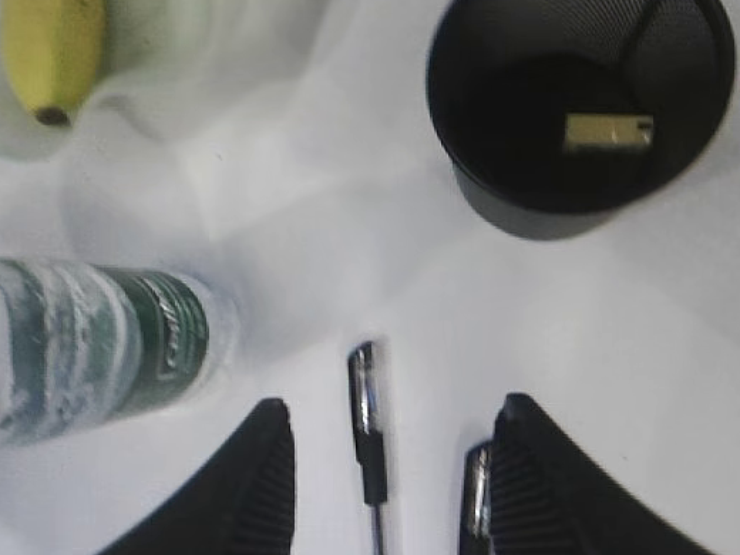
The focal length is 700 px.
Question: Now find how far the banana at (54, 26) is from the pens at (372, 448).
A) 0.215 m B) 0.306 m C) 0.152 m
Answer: A

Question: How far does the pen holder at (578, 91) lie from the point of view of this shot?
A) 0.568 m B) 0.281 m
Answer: B

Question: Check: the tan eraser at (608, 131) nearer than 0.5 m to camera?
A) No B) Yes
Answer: B

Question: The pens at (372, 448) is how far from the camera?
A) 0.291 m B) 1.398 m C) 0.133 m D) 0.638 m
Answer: A

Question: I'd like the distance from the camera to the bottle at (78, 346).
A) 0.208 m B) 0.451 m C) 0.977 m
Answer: A

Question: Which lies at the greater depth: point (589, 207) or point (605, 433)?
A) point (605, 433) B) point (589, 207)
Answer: A

